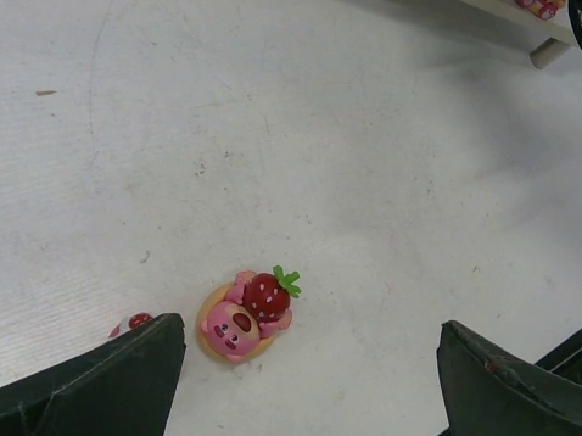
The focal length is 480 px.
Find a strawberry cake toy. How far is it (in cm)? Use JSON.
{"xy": [242, 316], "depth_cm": 30.3}
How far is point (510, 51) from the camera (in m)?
0.560
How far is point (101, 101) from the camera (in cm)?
33.6
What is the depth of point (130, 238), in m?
0.322
